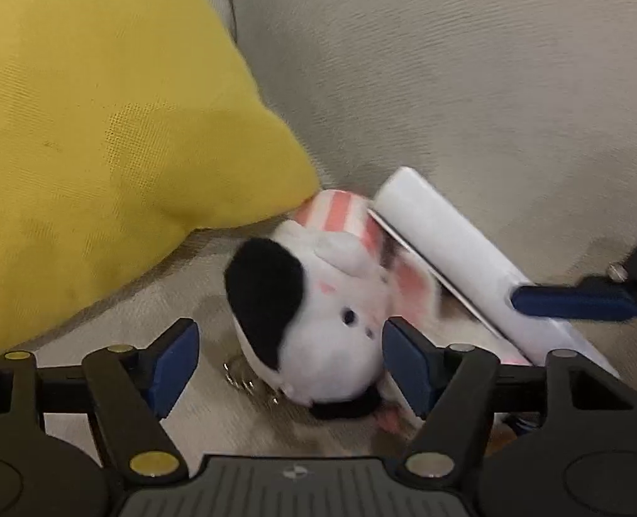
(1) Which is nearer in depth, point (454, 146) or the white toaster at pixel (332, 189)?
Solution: no white toaster in this image
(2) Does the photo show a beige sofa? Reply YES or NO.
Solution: YES
